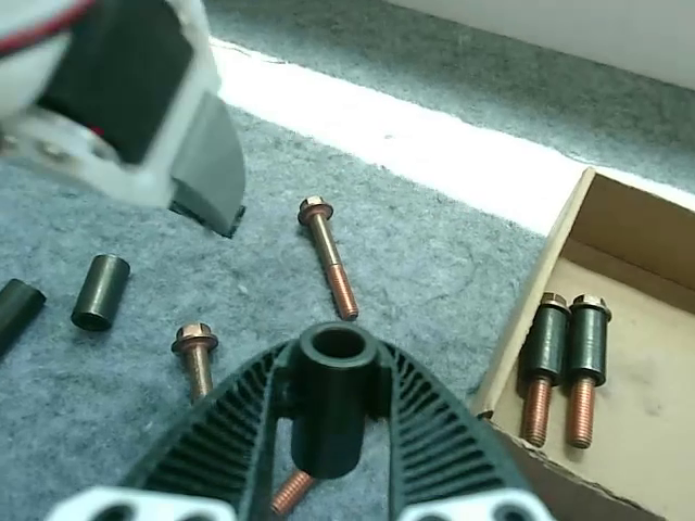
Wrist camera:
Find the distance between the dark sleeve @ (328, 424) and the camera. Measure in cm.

11.3

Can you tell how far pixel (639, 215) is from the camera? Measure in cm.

25.7

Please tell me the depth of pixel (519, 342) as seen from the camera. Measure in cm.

19.0

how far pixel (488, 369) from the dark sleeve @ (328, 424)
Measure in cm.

13.7

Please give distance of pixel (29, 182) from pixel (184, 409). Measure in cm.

17.5

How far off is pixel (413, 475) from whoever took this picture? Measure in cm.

8.1

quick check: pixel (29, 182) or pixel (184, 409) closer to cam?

pixel (184, 409)

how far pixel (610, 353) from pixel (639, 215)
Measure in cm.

7.4

